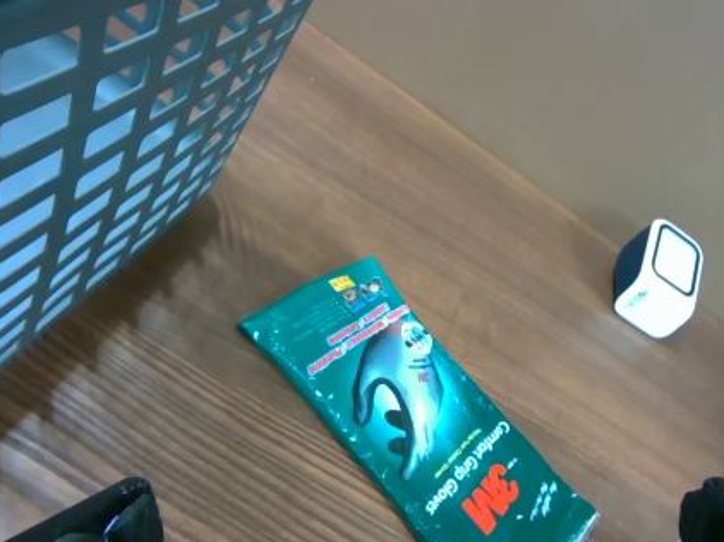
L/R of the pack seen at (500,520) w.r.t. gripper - right
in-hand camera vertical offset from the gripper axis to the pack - down 248 mm
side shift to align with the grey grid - left 178 mm
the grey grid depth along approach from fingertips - 143 mm
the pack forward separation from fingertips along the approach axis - 230 mm
